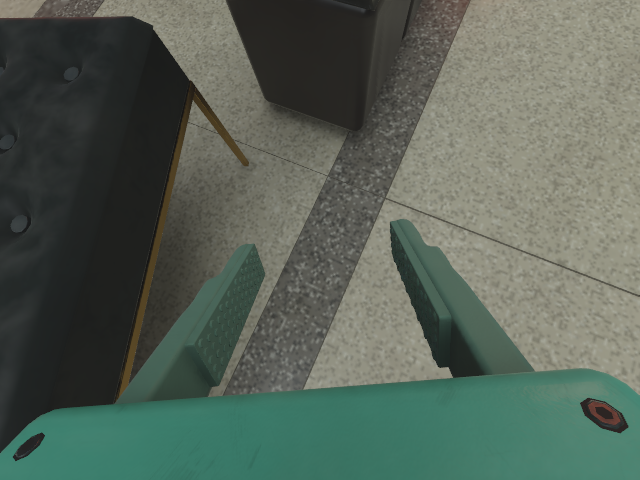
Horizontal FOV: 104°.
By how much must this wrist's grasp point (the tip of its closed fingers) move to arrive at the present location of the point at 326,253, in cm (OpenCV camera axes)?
(1.6, 3.5, 55.7)

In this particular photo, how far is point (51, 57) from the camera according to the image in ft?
1.174

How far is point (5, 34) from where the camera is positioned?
0.367 m

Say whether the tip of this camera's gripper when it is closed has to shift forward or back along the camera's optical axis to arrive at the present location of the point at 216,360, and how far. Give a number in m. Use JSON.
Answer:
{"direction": "back", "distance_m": 0.056}

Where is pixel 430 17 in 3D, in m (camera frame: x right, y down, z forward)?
(0.370, -0.746, 0.839)

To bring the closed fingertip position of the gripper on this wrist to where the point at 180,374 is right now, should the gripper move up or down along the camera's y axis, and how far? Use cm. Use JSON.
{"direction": "down", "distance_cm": 3.8}

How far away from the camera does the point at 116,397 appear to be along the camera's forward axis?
14.61 inches

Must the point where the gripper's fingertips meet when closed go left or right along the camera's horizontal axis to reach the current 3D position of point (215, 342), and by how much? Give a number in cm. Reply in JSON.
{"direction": "left", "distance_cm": 4.0}

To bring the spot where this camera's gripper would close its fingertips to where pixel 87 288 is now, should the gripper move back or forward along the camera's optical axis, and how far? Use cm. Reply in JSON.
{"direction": "forward", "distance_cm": 16.8}

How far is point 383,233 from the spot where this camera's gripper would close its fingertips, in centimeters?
58.3

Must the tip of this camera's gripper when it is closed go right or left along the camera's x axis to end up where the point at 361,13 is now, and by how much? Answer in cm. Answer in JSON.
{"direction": "right", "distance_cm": 6.9}

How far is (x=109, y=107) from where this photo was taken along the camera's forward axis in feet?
1.098

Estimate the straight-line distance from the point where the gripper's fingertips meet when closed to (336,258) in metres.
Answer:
0.556

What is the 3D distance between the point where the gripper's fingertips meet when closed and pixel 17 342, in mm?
364

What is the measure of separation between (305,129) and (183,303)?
63.4 cm

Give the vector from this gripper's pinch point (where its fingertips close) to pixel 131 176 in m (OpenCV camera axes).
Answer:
(-0.277, -0.096, 0.219)

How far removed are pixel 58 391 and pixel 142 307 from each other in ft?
0.436

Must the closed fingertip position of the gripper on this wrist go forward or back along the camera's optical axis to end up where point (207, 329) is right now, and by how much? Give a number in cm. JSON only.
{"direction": "back", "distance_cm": 5.8}

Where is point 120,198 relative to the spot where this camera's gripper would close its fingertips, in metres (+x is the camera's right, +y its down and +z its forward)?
(-0.281, -0.061, 0.204)

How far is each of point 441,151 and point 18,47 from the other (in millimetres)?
876
